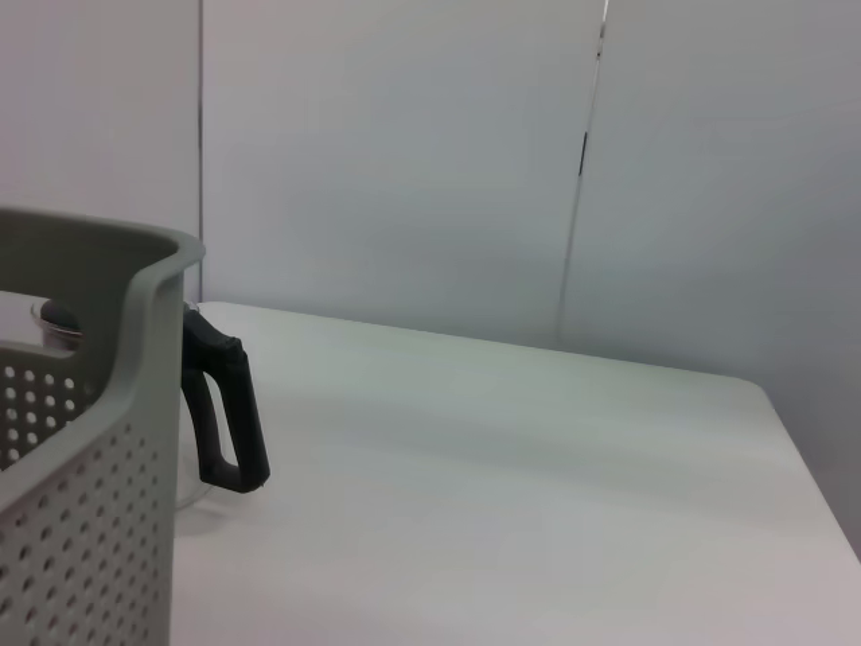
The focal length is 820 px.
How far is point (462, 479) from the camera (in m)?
0.563
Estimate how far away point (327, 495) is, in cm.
52.7
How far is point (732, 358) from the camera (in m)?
0.838
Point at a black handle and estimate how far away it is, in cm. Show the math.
Location: (210, 353)
Edges: (203, 317), (238, 492)
Apparent size = sqrt((238 - 203)**2 + (492 - 317)**2) = 178 px
Physical size ~ 10.4 cm
Distance from the camera = focal length * physical size / apparent size = 820 * 10.4 / 178 = 47.9 cm
